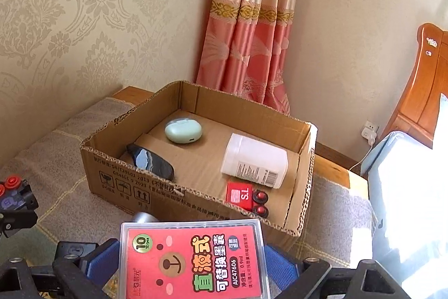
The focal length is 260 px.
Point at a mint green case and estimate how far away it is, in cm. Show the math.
Position in the image: (183, 131)
Opposite edges: (164, 133), (201, 129)
Size in pixels = √((201 − 164)² + (133 − 129)²) = 37 px
Real size ≈ 5.7 cm
Depth = focal length × real size / size in pixels = 260 × 5.7 / 37 = 40.1 cm
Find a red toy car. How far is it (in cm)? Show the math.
Position in the image: (245, 197)
Opposite edges: (227, 188), (264, 204)
Size in pixels = √((264 − 227)² + (204 − 188)²) = 40 px
Real size ≈ 4.7 cm
Depth = focal length × real size / size in pixels = 260 × 4.7 / 40 = 30.6 cm
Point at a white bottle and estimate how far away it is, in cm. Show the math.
Position in the image: (254, 161)
Opposite edges: (225, 152), (286, 170)
Size in pixels = √((286 − 225)² + (170 − 152)²) = 64 px
Real size ≈ 8.3 cm
Depth = focal length × real size / size in pixels = 260 × 8.3 / 64 = 33.7 cm
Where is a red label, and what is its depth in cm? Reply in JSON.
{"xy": [193, 264], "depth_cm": 12.8}
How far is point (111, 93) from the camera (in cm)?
53.8
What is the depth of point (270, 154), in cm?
32.4
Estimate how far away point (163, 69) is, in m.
0.69
